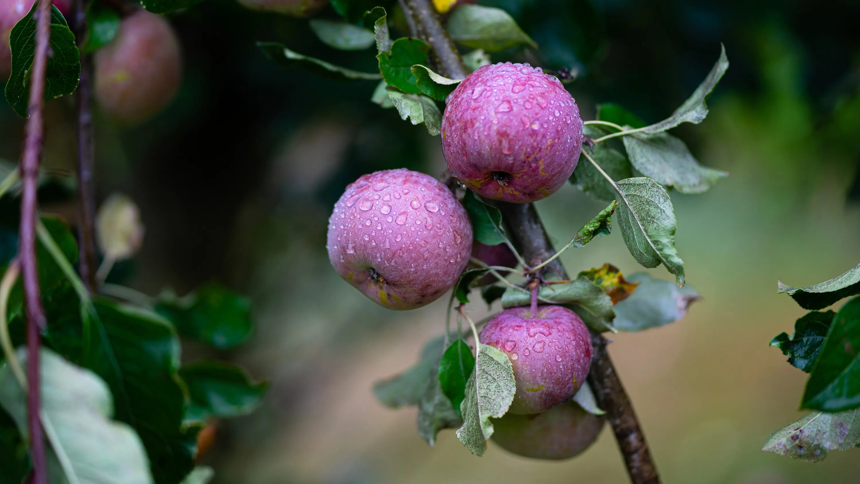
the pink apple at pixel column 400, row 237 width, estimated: 2.7 inches
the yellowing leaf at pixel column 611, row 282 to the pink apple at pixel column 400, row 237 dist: 4.9 inches
